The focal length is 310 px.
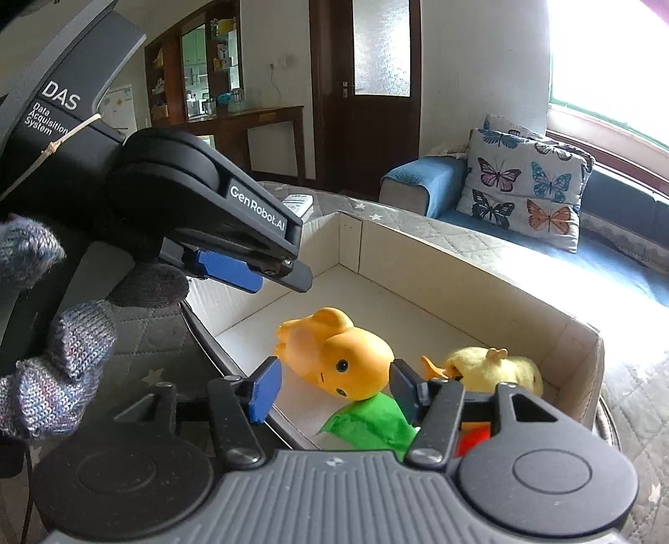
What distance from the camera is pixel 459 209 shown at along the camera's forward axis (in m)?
1.351

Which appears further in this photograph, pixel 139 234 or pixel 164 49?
pixel 164 49

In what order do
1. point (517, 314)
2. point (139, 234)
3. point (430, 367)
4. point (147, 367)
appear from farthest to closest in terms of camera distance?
point (147, 367)
point (517, 314)
point (430, 367)
point (139, 234)

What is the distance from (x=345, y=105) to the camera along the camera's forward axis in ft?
7.066

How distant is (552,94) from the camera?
1559 millimetres

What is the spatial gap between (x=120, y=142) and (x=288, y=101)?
260.5cm

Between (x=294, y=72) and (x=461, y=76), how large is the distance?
1.317 meters

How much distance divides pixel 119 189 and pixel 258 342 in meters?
0.203

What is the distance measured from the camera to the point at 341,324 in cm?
21.0

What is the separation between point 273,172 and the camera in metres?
2.711

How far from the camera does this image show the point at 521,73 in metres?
1.184

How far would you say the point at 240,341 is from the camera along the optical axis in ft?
0.883

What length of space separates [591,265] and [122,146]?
4.844 ft

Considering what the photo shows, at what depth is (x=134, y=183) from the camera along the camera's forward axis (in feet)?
0.255

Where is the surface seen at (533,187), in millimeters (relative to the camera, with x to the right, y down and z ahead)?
(918, -465, 1163)

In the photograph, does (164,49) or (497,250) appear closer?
(497,250)

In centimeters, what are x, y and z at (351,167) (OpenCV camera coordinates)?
(14.4, -97.5, 237.7)

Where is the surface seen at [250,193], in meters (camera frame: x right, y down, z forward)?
(-0.031, -0.035, 0.109)

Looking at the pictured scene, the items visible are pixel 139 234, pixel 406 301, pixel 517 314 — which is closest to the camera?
pixel 139 234

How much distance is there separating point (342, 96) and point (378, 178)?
0.763 meters

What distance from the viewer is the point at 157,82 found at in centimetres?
311.0

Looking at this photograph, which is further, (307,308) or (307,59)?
(307,59)

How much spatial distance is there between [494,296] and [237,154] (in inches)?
119.64
